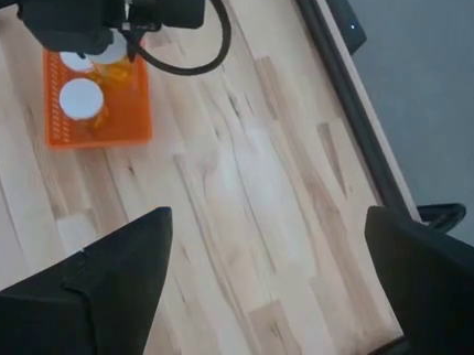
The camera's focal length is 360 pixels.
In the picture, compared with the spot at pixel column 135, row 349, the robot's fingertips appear higher.
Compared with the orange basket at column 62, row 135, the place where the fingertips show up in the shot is lower.
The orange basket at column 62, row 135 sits 37.3 cm from the gripper's fingertips.
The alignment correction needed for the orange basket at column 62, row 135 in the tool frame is 21.3 cm to the left and 6.4 cm down.
